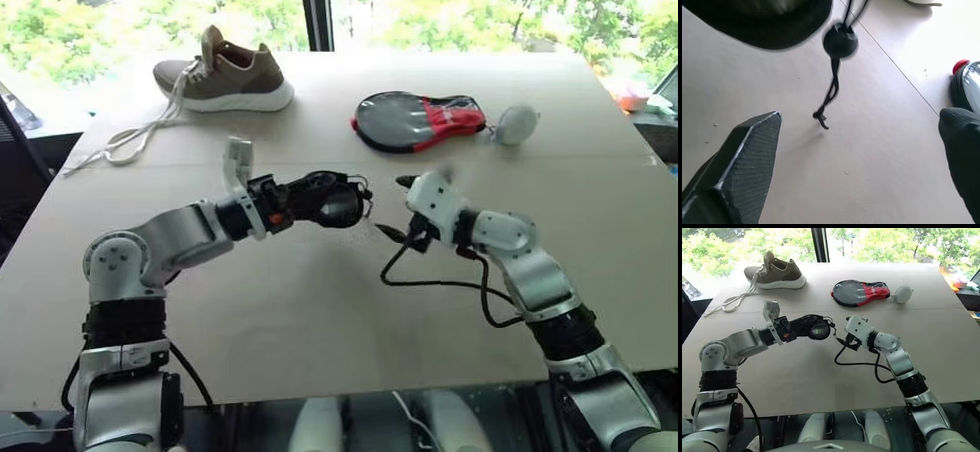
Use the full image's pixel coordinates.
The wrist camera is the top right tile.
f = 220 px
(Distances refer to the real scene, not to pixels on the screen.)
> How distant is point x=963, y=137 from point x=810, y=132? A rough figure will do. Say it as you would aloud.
Eleven centimetres.
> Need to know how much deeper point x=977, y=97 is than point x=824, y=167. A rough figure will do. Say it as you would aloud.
Ten centimetres.
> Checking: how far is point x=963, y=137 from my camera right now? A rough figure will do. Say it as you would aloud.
Seven centimetres.
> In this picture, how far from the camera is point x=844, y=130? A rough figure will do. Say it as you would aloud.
Eighteen centimetres.
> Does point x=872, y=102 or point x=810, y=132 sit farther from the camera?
Point x=872, y=102.
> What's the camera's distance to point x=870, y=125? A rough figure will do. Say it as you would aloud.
Nineteen centimetres.
